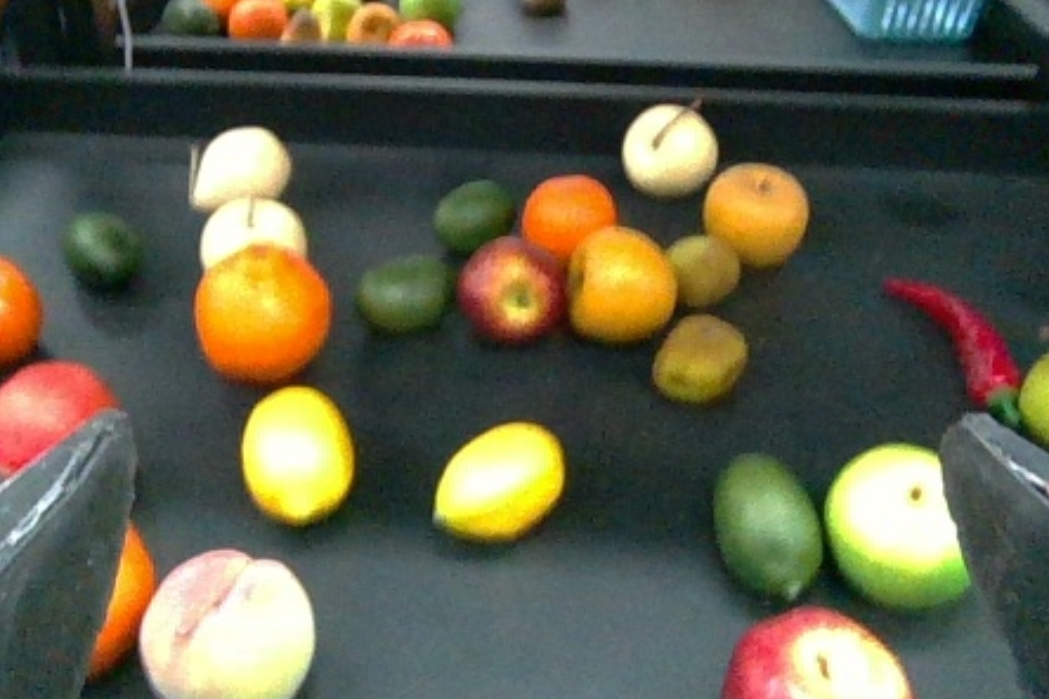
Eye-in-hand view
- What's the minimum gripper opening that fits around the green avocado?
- 0.058 meters
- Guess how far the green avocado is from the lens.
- 0.528 meters
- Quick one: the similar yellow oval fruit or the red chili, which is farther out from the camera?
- the red chili
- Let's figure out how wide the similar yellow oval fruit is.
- 0.071 meters
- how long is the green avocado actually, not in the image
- 0.084 meters
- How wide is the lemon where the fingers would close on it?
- 0.089 meters
